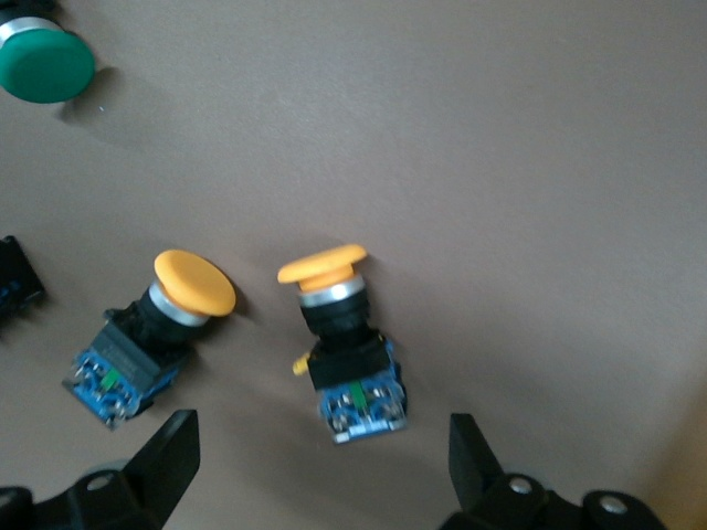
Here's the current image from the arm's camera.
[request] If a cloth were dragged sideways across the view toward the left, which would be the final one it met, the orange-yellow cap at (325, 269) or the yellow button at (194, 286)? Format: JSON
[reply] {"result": "the yellow button"}
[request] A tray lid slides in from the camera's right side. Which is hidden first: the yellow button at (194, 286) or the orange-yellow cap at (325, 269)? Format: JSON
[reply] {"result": "the orange-yellow cap"}
